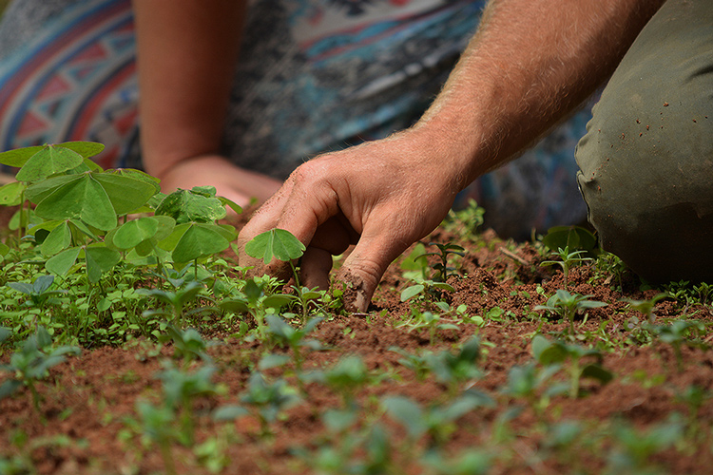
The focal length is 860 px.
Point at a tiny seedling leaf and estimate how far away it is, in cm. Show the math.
Location: (275, 246)
Endpoints: (245, 246), (303, 246)
Size in the image = 303 − 245 = 58 px
Real size ≈ 3.7 cm
Depth = focal length × real size / size in the image = 860 × 3.7 / 58 = 54.9 cm
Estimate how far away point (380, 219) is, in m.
0.59
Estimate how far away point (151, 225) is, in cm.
51.9
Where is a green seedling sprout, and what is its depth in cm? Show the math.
Location: (429, 417)
Endpoints: (386, 412), (478, 407)
Size in the image = √((478 − 386)² + (412 − 407)²) = 92 px
Real size ≈ 3.9 cm
Depth = focal length × real size / size in the image = 860 × 3.9 / 92 = 36.5 cm
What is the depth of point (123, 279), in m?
0.57
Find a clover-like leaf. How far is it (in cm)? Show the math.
Location: (197, 240)
Endpoints: (160, 246), (234, 235)
Size in the image = √((234 − 160)² + (246 − 235)²) = 75 px
Real size ≈ 4.6 cm
Depth = focal length × real size / size in the image = 860 × 4.6 / 75 = 52.7 cm
